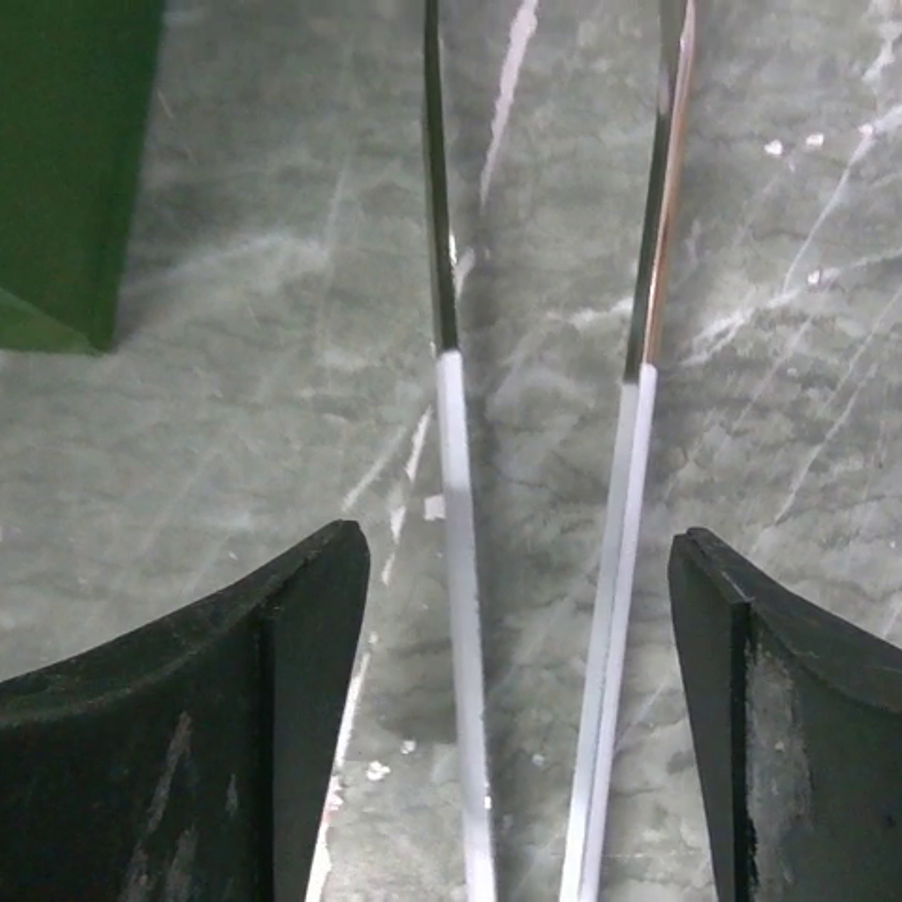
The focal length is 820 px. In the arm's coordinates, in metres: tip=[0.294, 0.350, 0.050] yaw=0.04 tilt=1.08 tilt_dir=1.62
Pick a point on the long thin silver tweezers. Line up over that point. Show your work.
Long thin silver tweezers: at (619, 536)
Spot straight below the gripper: (529, 564)
Offset right in the image ≈ 0.020 m
Offset up in the image ≈ 0.007 m
Image right, in the arm's axes = (cos(yaw), sin(yaw)) = (cos(0.04), sin(0.04)) = (0.999, 0.040)
Image up, in the arm's axes = (-sin(yaw), cos(yaw)) = (-0.040, 0.999)
Move = offset right · image right + offset up · image up = 0.020 · (0.999, 0.040) + 0.007 · (-0.040, 0.999) = (0.020, 0.008) m
Target = tip + move = (0.294, 0.350) + (0.020, 0.008) = (0.314, 0.358) m
Length of the move = √(0.020² + 0.008²) = 0.022 m
Lined up before the move (within 0.02 m)? 0.022 ≥ 0.02, so no
